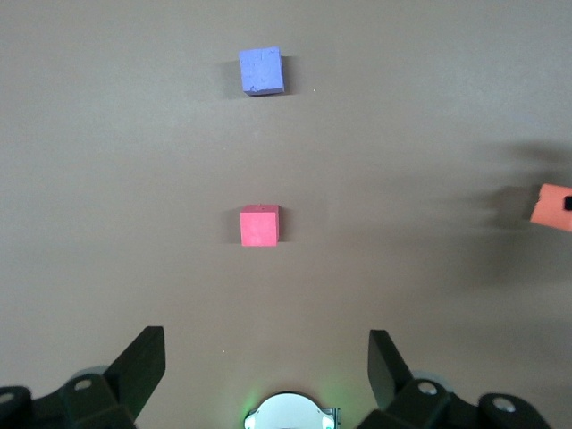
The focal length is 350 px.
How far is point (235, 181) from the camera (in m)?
0.616
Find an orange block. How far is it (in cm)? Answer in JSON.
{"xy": [551, 206], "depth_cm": 54.6}
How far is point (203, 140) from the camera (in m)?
0.602
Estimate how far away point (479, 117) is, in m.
0.576
